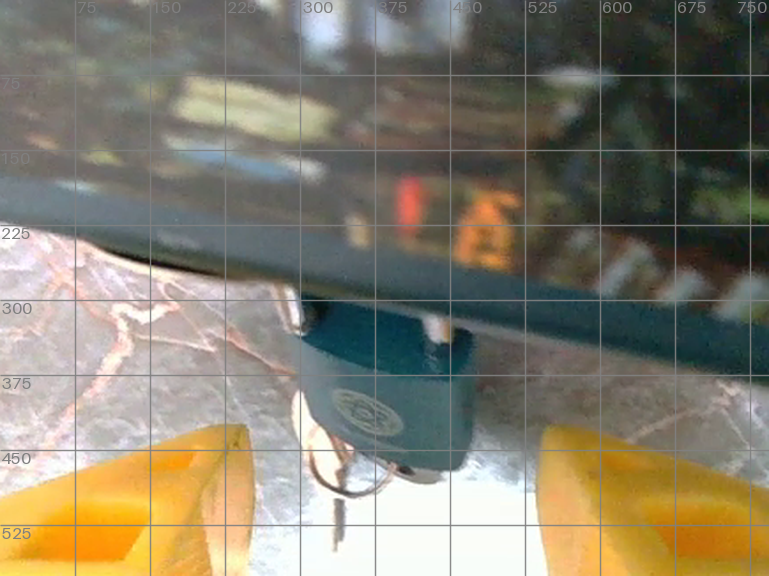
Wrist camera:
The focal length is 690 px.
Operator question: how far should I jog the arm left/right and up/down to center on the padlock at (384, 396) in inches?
0.1 inches to the left / 0.6 inches up
